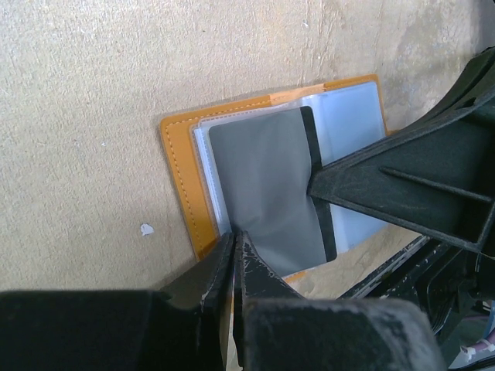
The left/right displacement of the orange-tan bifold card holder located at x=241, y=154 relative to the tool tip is 0.004 meters to the right.
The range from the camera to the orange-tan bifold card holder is 0.147 meters.
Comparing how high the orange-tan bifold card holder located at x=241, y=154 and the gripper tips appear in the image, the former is higher.
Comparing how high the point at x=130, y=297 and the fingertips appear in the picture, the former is lower.
